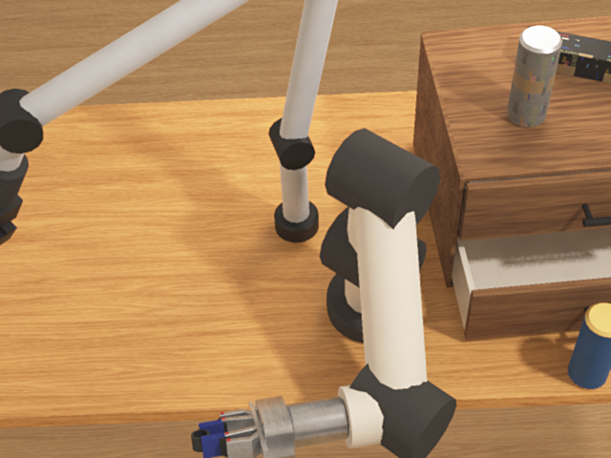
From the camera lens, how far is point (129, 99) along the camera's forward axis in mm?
3101

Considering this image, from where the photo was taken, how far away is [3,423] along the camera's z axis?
1279 millimetres

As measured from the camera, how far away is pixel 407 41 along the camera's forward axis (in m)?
3.248

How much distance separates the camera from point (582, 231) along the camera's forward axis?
1.434m

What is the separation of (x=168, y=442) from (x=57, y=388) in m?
1.028

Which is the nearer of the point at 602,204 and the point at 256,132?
the point at 602,204

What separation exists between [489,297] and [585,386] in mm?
181

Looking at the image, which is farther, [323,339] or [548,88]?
[323,339]

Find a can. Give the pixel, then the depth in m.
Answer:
(534,75), 1.194 m

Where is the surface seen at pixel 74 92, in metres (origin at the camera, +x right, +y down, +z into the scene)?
(-0.268, -0.159, 1.086)

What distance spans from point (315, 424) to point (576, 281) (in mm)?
402

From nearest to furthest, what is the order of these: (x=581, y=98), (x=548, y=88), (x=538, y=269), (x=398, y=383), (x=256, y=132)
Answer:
(x=398, y=383) → (x=548, y=88) → (x=581, y=98) → (x=538, y=269) → (x=256, y=132)

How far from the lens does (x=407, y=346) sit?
1140 millimetres

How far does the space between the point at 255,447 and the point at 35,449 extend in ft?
4.405

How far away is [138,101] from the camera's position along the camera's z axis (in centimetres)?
309.3

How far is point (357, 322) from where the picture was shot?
1.307m

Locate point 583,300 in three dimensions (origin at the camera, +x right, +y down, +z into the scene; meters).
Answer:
(0.376, 0.096, 1.263)

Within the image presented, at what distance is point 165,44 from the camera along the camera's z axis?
1088 mm
